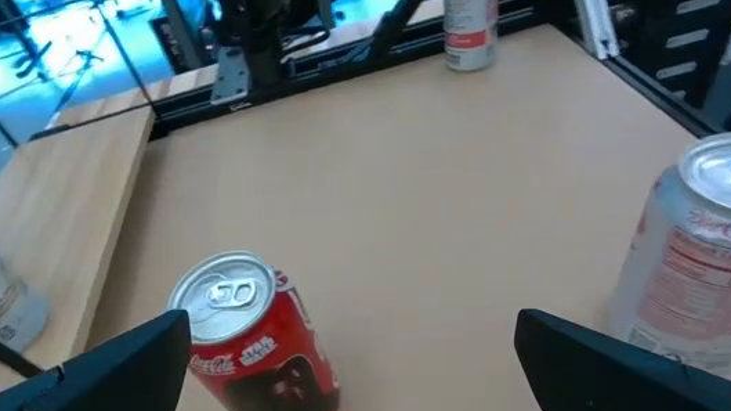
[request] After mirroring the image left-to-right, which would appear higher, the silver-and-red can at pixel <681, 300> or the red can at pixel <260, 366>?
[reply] The silver-and-red can
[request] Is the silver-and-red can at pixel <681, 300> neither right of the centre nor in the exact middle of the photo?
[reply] No
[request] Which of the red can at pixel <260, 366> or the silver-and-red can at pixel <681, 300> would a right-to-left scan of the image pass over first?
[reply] The silver-and-red can
